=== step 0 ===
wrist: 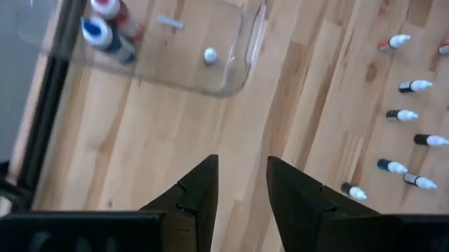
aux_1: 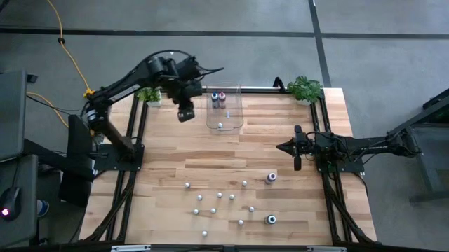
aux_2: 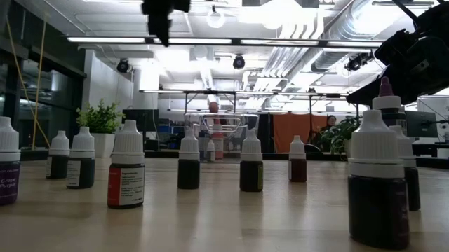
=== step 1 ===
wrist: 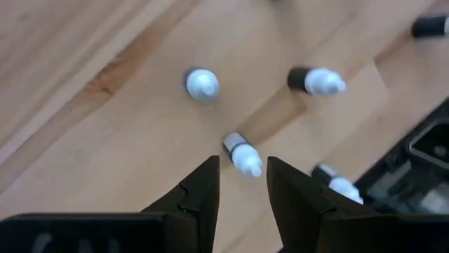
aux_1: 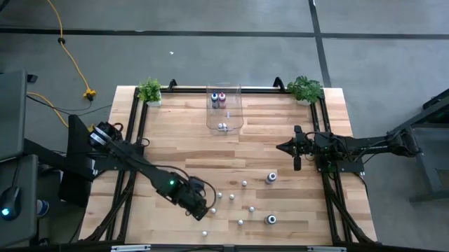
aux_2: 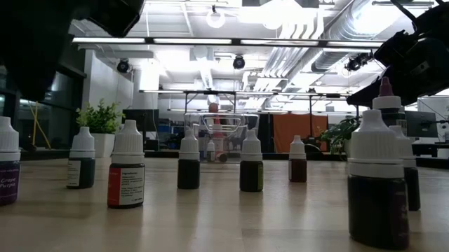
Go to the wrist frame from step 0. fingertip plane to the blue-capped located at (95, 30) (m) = 0.170
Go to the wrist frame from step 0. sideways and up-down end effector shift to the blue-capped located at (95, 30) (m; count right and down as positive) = (-0.154, -0.072)
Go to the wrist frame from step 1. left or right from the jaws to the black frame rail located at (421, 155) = right
